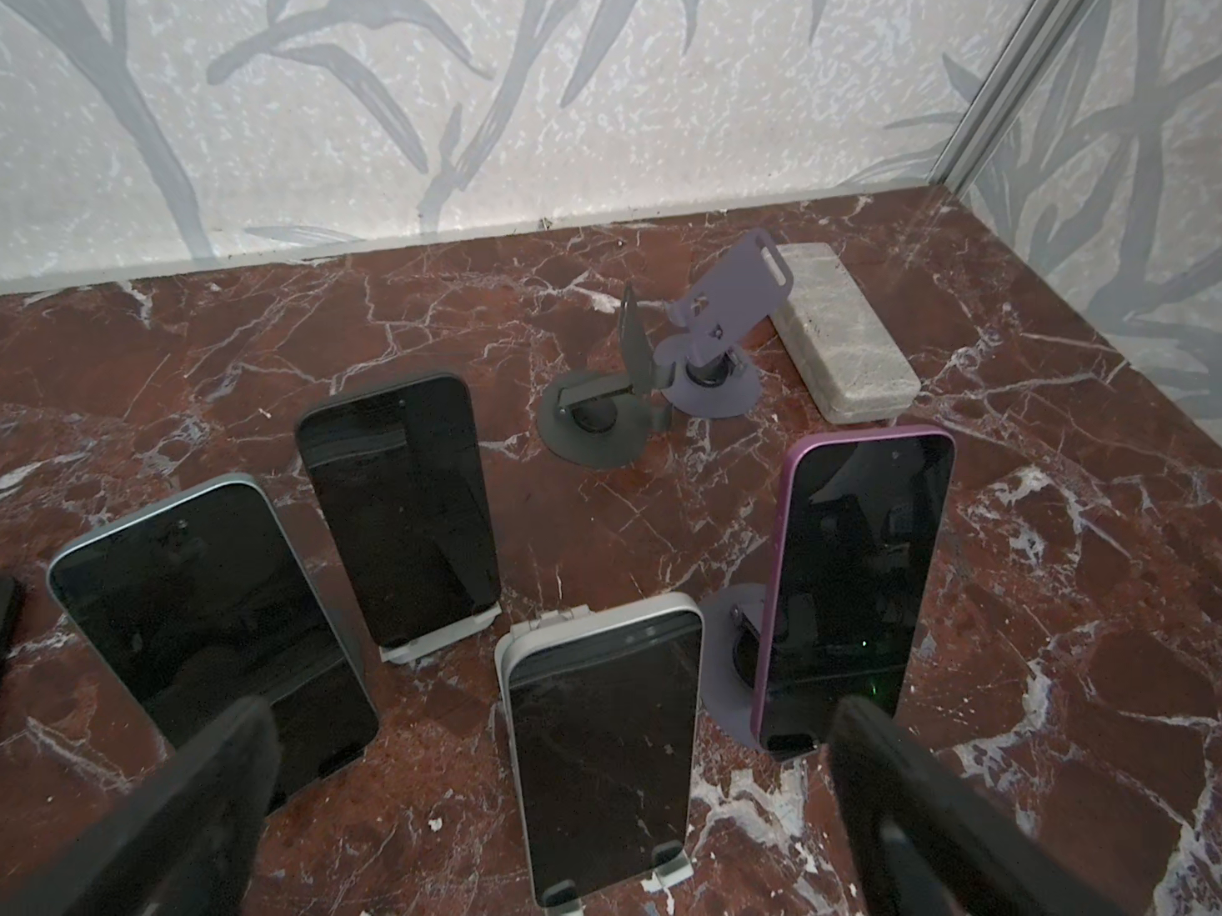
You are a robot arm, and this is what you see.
Q: Can the hand, opened 0.2 m, get around the dark phone seen at (391, 442)?
1) Yes
2) No
A: 1)
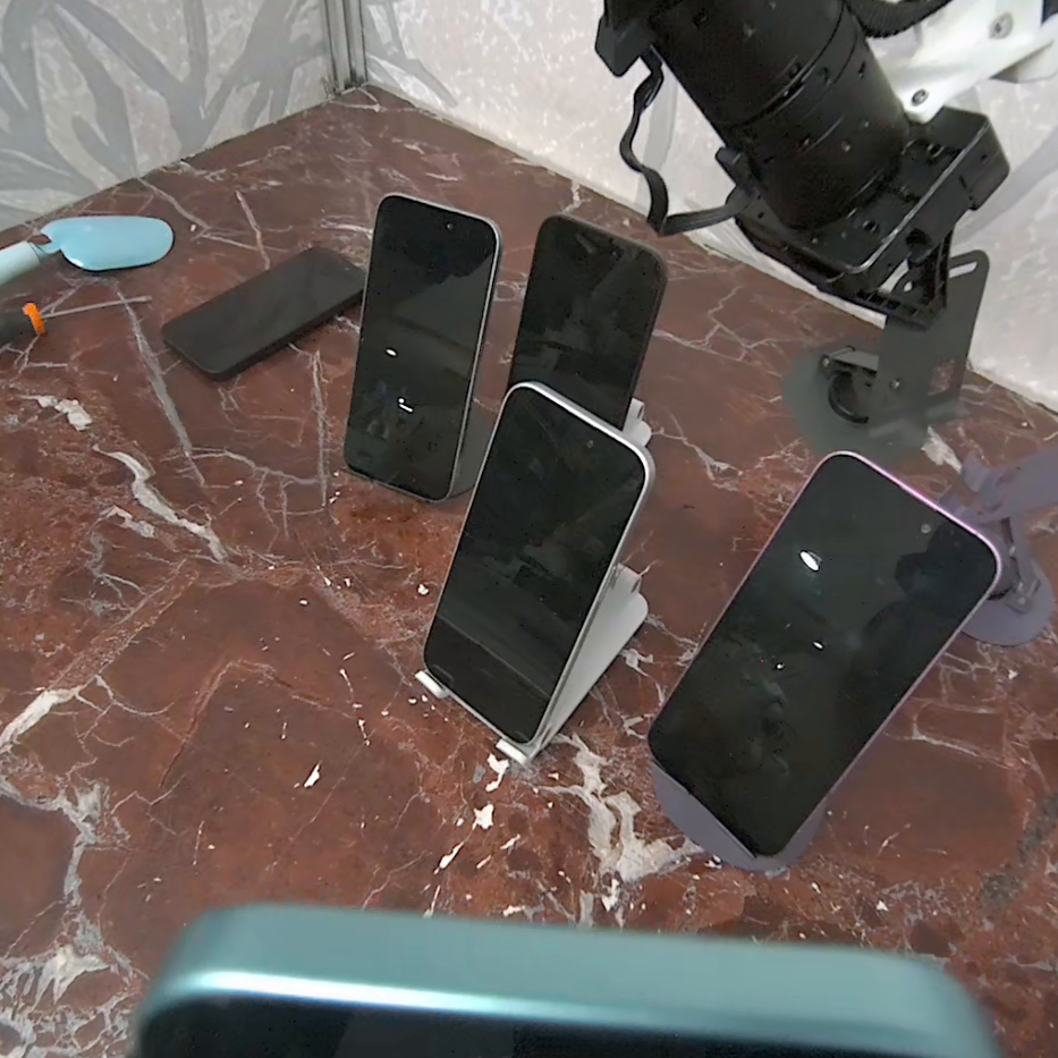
Q: Can the hand, opened 0.05 m, get around the phone seen at (433, 246)?
1) No
2) Yes
A: 1)
